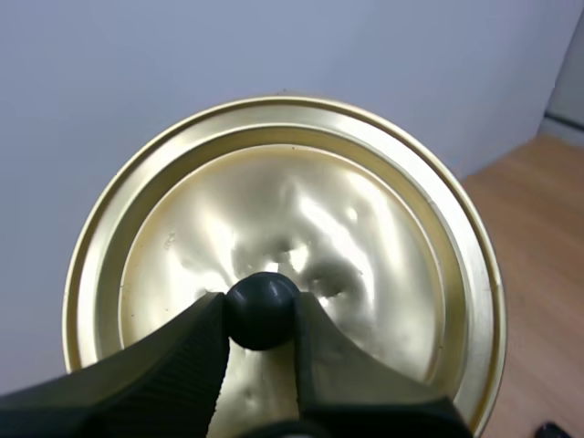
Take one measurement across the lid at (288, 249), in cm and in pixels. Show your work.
Real size ≈ 16.8 cm
Edges: (89, 218), (500, 282)
Size in pixels = √((500 - 89)² + (282 - 218)²) = 416 px
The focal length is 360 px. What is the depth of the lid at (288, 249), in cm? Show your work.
Distance = focal length · real size / size in pixels = 360 · 16.8 / 416 = 14.5 cm
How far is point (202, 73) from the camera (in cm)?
29.2
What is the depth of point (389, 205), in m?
0.150
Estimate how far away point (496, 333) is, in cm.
13.2
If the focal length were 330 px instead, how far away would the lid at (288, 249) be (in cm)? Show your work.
Distance = focal length · real size / size in pixels = 330 · 16.8 / 416 = 13.3 cm
